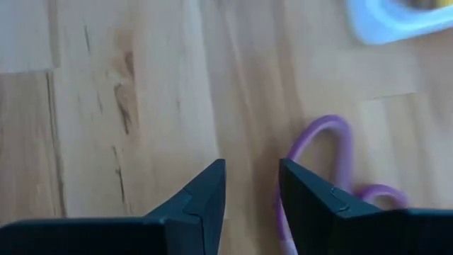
Operator: Give the lateral move that would center the gripper on the purple-handled scissors located at (322, 166). Report lengths in cm.
Robot: Looks like 4.3 centimeters to the right.
Operator: How far must the end effector move forward until its tips are level with the purple-handled scissors located at (322, 166), in cm?
Robot: Close to 2.1 centimeters.
